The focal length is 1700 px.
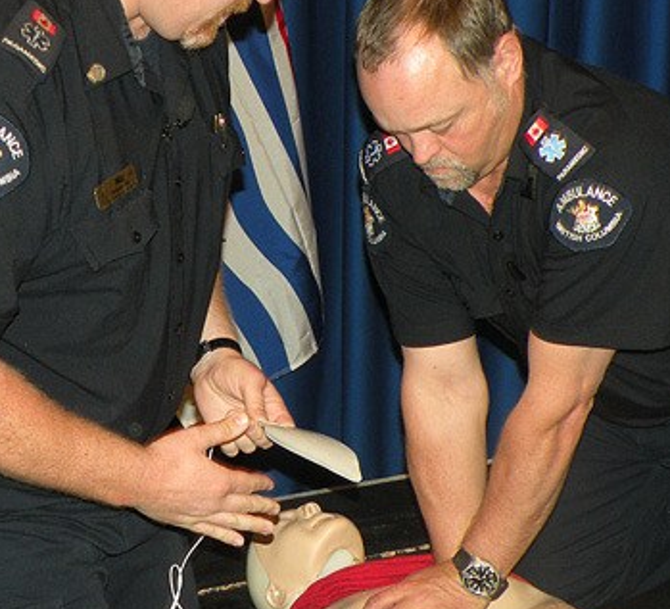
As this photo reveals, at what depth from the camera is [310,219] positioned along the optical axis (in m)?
3.01

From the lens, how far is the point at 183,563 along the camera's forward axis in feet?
7.45

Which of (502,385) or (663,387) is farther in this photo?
(502,385)

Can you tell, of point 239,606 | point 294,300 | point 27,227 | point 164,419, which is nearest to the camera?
point 27,227

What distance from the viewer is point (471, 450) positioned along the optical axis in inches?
94.7

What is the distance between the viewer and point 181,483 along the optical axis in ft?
6.11

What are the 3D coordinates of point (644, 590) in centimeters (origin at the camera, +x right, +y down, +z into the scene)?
(46, 43, 257)

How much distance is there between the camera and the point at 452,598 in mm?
2167

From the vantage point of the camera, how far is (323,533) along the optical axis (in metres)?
2.45

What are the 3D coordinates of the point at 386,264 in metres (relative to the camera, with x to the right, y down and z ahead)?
(0.07, -0.05, 2.32)

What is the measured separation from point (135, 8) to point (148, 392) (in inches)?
18.0

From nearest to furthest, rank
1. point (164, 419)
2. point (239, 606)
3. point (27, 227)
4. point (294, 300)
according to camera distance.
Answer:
point (27, 227)
point (164, 419)
point (239, 606)
point (294, 300)

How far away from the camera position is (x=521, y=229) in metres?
2.16

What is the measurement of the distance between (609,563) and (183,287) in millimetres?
846

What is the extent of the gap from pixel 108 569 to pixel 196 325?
1.17 ft

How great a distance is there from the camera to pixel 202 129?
2.06 meters

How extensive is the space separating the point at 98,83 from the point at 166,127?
5.3 inches

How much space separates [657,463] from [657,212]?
1.89ft

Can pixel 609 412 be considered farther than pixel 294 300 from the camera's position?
No

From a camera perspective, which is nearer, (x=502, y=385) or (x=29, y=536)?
(x=29, y=536)

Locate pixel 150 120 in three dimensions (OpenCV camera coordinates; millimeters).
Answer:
(-213, -213, 1960)

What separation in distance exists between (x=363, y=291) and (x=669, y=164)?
1.11m

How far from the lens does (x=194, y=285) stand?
2.08 m
